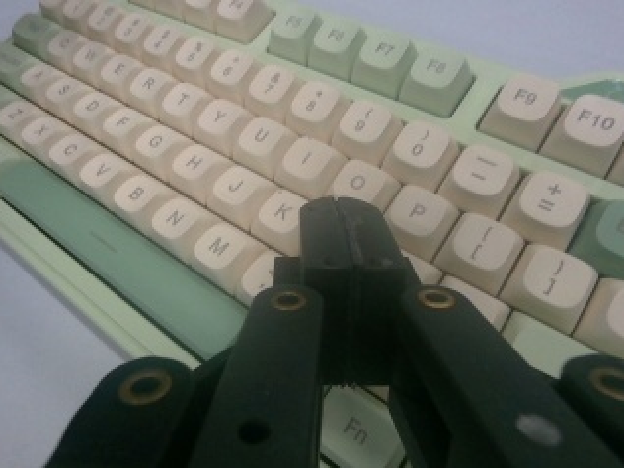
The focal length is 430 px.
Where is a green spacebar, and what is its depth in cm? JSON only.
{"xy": [188, 307], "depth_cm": 12.1}
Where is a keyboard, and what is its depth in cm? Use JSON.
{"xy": [139, 135], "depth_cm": 15.2}
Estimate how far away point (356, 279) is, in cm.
7.7
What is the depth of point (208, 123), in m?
0.148
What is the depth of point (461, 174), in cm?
11.9
